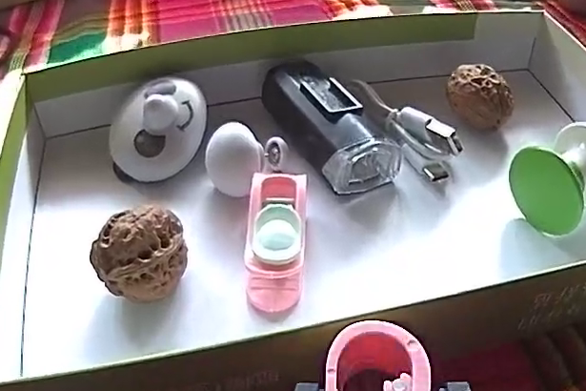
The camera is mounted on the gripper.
max dimension of the pink plastic clip at (x=275, y=208): 4.6 cm.
the pink plastic clip at (x=275, y=208) - width: 1.7 cm.
the pink plastic clip at (x=275, y=208) depth value: 17.6 cm.
